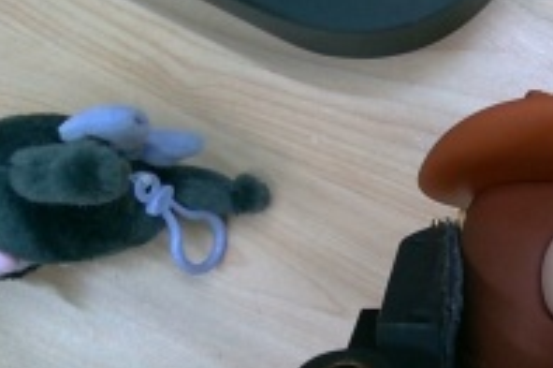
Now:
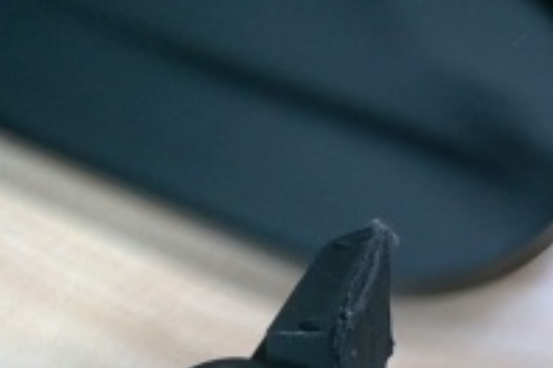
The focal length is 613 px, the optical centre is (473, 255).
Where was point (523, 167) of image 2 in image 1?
out of view
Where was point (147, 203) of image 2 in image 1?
out of view
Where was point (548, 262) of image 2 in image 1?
[467, 34]
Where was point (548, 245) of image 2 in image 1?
[468, 20]
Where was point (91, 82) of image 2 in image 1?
out of view
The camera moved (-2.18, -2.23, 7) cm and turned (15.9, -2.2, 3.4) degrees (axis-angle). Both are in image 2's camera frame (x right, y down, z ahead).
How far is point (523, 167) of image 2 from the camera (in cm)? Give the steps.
In image 1: out of view, so can't triangulate
Depth ~ 22.4 cm
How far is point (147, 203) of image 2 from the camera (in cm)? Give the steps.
In image 1: out of view, so can't triangulate
Depth ~ 22.2 cm
